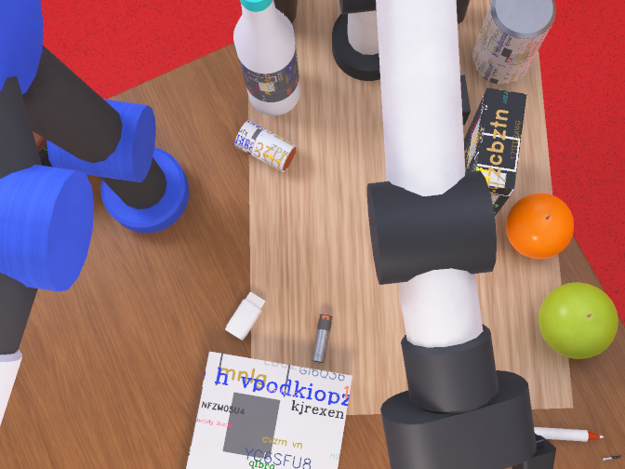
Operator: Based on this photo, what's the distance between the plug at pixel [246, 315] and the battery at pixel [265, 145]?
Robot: 185 millimeters
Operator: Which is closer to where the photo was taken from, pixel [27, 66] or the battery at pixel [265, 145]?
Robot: That would be pixel [27, 66].
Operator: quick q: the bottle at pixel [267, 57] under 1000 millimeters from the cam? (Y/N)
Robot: Y.
